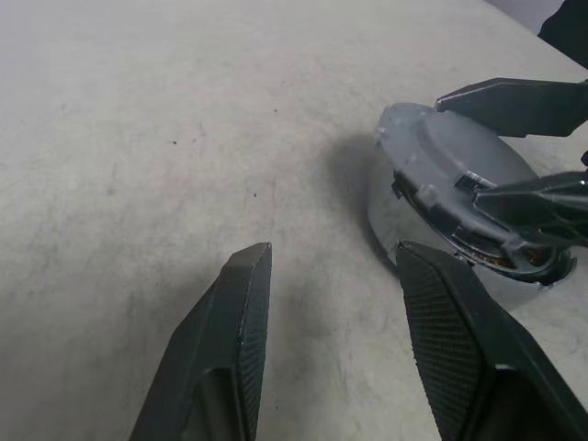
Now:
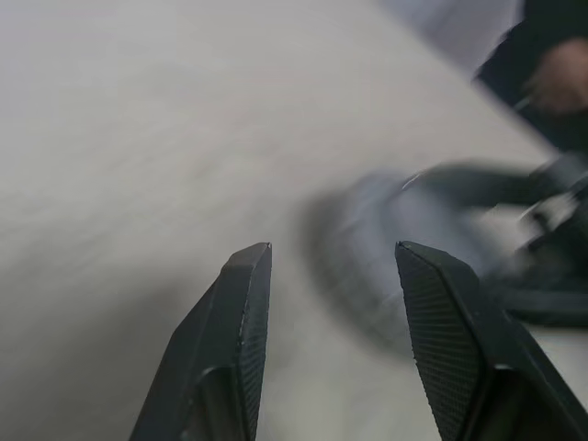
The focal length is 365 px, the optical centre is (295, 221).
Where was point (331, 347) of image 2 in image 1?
hidden
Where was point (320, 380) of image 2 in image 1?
hidden
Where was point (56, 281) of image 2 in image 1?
[164, 252]
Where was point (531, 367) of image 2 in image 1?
on the gripper
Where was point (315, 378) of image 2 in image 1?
hidden
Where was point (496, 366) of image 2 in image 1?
on the gripper
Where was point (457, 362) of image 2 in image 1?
on the gripper
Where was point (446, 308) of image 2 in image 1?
on the gripper
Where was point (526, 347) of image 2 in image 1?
on the gripper
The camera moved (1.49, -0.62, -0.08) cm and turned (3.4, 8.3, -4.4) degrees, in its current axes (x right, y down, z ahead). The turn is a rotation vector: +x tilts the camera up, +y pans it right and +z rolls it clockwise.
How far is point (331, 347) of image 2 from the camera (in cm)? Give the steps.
Match in image 1: hidden, so can't triangulate
Depth by eye ≈ 14.9 cm
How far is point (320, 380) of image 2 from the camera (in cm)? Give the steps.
Match in image 1: hidden, so can't triangulate
Depth by eye ≈ 13.7 cm
